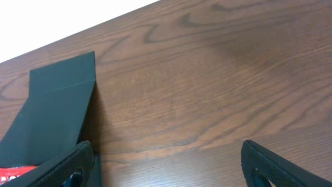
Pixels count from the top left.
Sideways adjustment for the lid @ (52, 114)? left by 24.5 centimetres
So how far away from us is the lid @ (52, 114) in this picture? 36.3 centimetres
